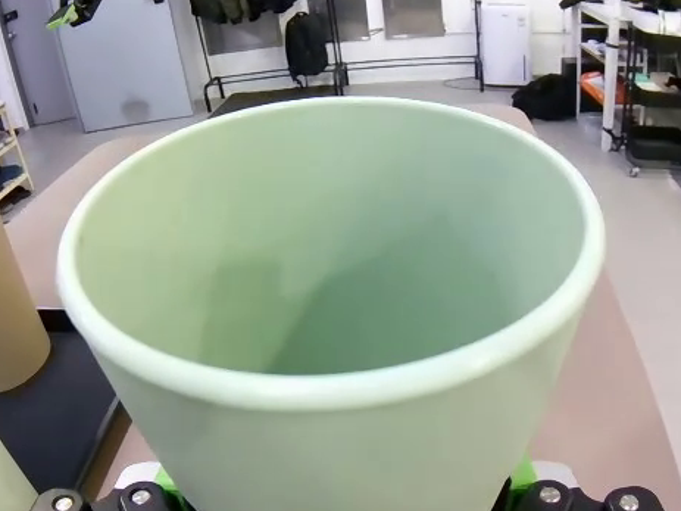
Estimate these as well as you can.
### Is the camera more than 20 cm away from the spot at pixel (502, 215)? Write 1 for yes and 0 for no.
0

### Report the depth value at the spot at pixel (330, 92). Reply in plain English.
About 380 cm from the camera.

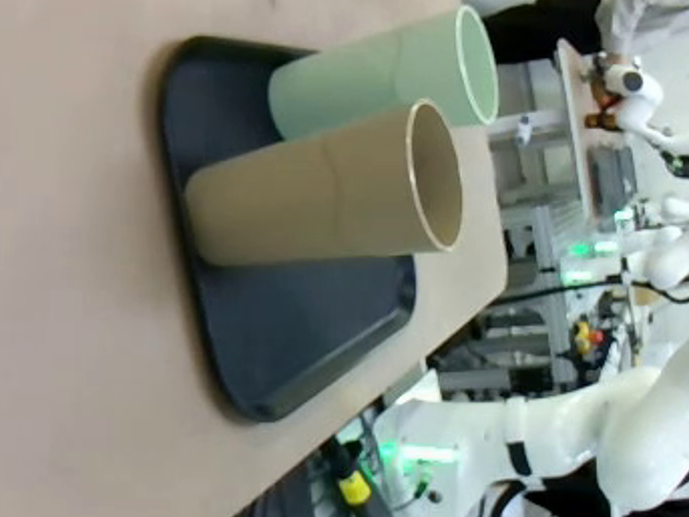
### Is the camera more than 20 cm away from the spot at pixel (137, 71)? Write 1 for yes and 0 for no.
1

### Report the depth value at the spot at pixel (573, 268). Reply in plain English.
About 249 cm from the camera.

